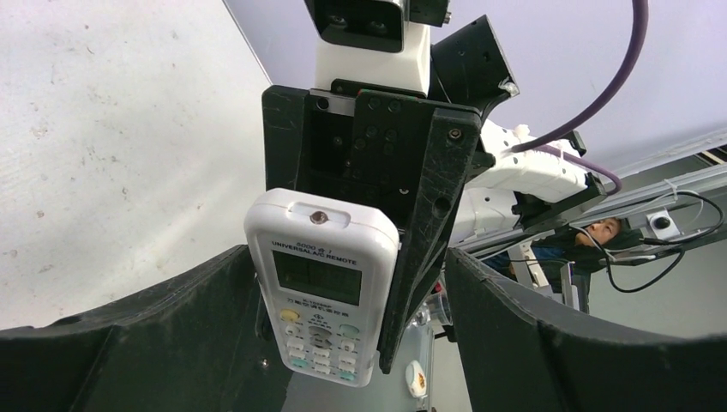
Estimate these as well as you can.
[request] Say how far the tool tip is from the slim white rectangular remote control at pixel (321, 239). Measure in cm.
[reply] Approximately 4.2 centimeters.
